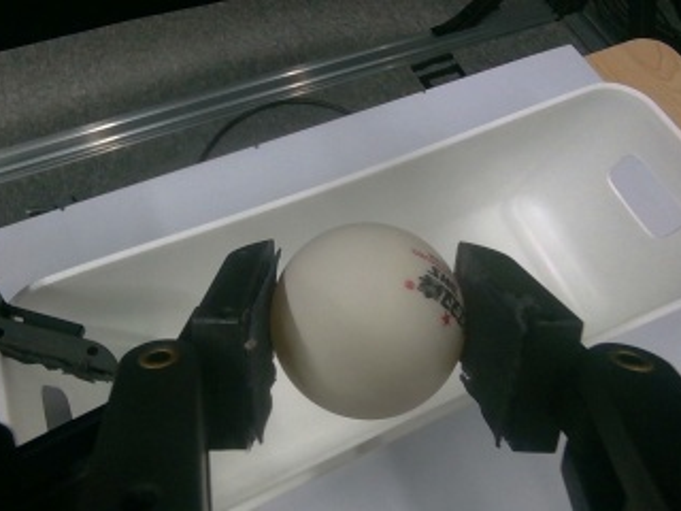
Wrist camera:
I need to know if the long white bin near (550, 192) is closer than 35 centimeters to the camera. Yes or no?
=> yes
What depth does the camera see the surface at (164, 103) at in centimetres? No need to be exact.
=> It's roughly 114 centimeters from the lens.
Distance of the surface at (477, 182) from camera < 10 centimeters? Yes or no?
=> no
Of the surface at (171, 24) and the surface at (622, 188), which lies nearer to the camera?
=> The surface at (622, 188) is closest.
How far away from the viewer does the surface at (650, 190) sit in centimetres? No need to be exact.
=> It's 30 centimeters away.
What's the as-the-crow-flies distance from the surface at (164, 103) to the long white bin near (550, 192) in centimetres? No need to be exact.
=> About 109 centimeters.
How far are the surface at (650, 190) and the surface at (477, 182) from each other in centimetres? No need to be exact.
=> Estimated: 13 centimeters.
